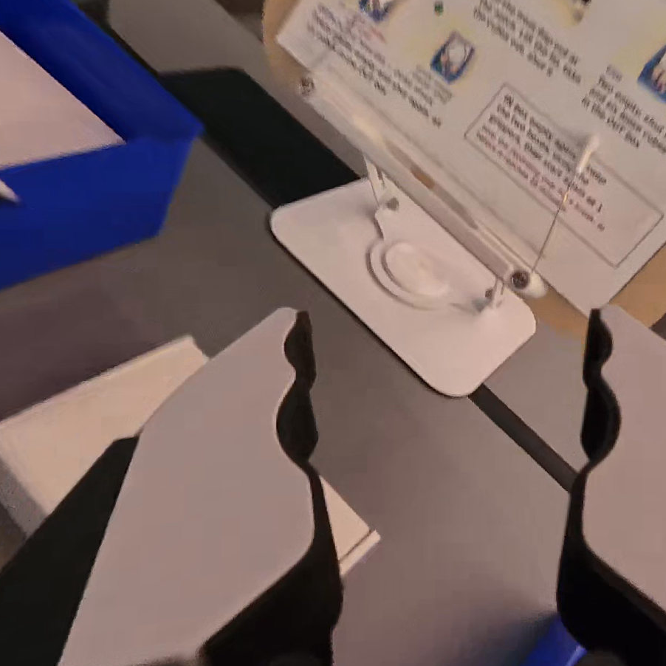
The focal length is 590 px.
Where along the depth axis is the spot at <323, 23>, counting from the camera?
15.9 in.
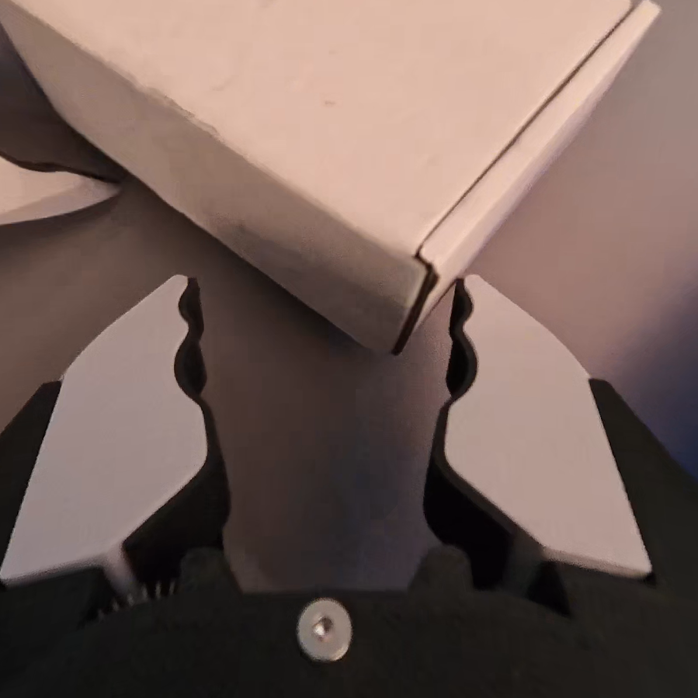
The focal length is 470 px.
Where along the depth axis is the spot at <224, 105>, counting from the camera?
4.0 in.
